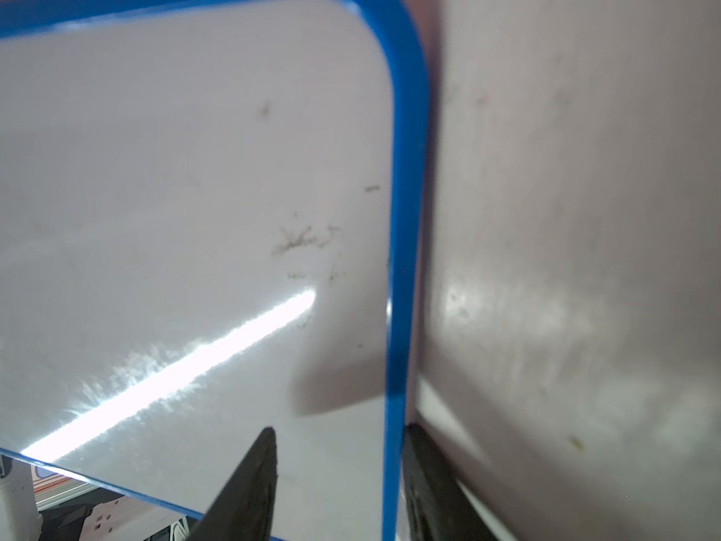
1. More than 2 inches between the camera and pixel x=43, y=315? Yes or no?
yes
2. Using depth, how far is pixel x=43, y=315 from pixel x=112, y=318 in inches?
approximately 1.4 inches
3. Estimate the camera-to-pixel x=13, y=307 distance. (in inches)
approximately 4.3 inches
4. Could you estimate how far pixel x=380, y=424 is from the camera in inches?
approximately 4.1 inches
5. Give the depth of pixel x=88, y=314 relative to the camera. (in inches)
approximately 4.0 inches
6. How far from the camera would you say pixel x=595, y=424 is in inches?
approximately 1.7 inches
